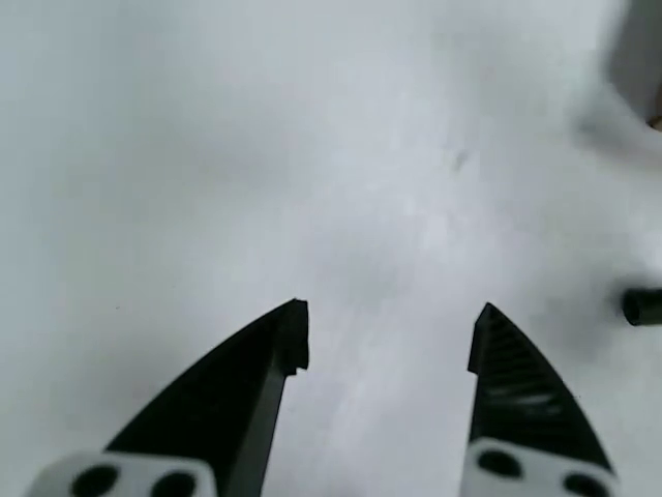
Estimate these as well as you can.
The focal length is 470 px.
pixel [30, 72] distance from viewpoint (cm): 28.2
Distance (the sleeve at [641, 304], pixel [577, 138]) (cm): 9.2
the sleeve at [641, 304] distance from lens (cm): 23.3
pixel [191, 74] range from camera (cm): 27.3
